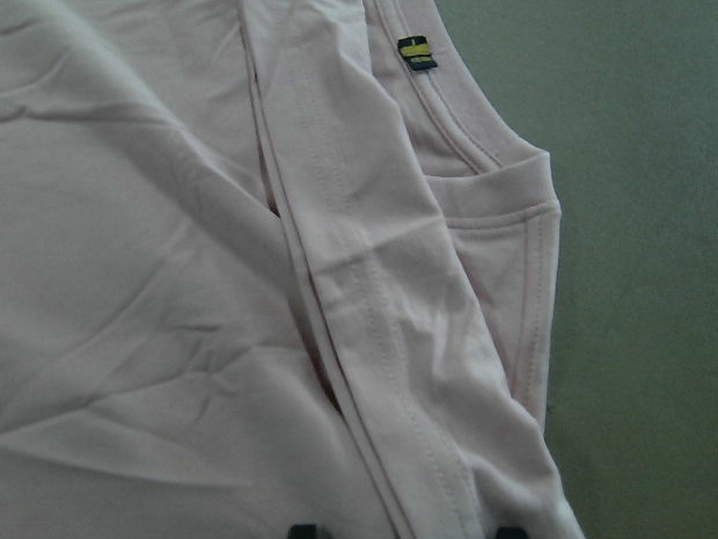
Estimate how far from the lens the surface at (8, 34) is.
A) 21.0 cm
B) 10.8 cm
Answer:
A) 21.0 cm
If you measured straight from the surface at (480, 206) to the surface at (379, 20) with a ruler, what would you get?
A) 9.1 cm
B) 4.8 cm
Answer:
A) 9.1 cm
Depth to the surface at (162, 321), please.
A) 10.3 cm
B) 17.2 cm
Answer:
B) 17.2 cm
Estimate, in the real 3D scene, the distance from the surface at (162, 321) to the surface at (8, 34).
A) 5.7 cm
B) 13.8 cm
C) 8.9 cm
D) 3.7 cm
Answer:
B) 13.8 cm
Which one's further back, the surface at (379, 20) or the surface at (352, 205)?
A) the surface at (379, 20)
B) the surface at (352, 205)
Answer:
A) the surface at (379, 20)
For this image, is the surface at (716, 64) less than 10 cm away from the camera?
A) Yes
B) No
Answer:
B) No
